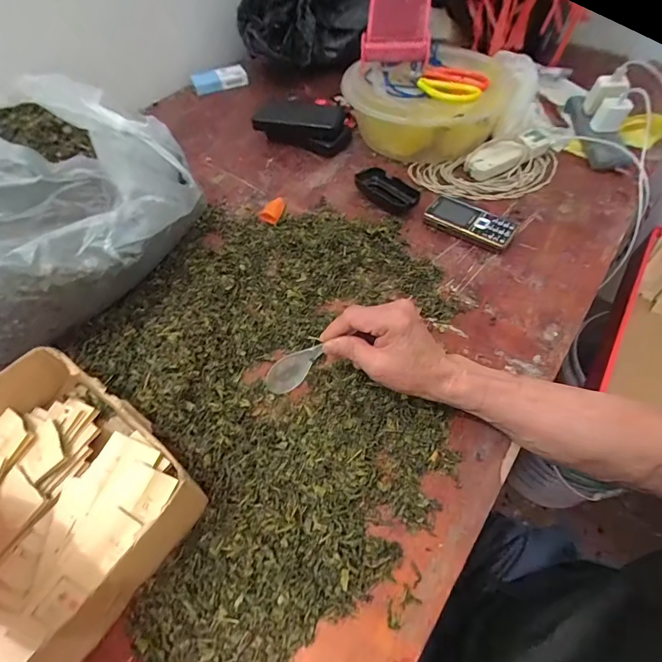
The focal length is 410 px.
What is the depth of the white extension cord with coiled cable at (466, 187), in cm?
64.1
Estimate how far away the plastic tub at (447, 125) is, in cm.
70.4
